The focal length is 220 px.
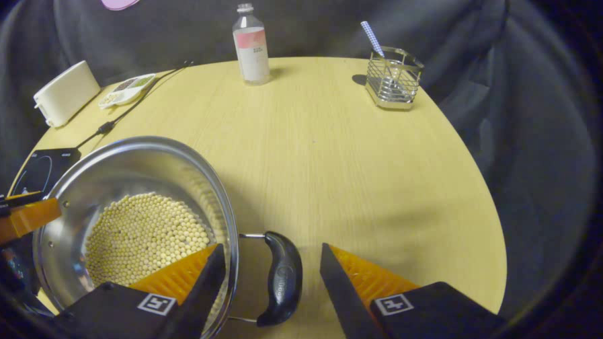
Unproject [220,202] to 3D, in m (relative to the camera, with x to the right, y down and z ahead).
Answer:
(-0.059, 0.028, 0.150)

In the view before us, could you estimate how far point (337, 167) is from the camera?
0.273 m

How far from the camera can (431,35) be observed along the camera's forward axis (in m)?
0.410

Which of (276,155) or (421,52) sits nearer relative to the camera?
(276,155)

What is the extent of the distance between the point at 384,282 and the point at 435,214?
0.182m

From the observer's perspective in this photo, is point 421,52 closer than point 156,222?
No

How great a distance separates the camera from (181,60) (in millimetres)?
492

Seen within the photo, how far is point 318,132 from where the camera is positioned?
314 millimetres

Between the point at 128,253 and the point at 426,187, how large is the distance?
0.378 m

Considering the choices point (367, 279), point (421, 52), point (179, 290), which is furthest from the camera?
point (421, 52)

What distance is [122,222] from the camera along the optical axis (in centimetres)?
18.9

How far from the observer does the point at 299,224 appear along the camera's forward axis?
22.1 cm

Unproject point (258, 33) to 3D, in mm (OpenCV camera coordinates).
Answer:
(-71, -282, 315)

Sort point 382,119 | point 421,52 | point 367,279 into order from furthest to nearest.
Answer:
point 421,52 → point 382,119 → point 367,279

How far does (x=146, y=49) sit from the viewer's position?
1.407ft

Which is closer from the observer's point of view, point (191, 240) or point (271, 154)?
point (191, 240)

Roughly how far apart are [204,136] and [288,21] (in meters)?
0.403

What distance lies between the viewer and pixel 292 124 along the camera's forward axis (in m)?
0.325

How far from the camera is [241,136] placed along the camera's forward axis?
305mm

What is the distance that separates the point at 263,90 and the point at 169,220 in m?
0.317

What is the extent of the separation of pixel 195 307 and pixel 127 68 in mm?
812

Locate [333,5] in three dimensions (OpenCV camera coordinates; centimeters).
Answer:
(9.5, -45.3, 37.8)

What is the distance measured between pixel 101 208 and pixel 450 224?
44.8 cm
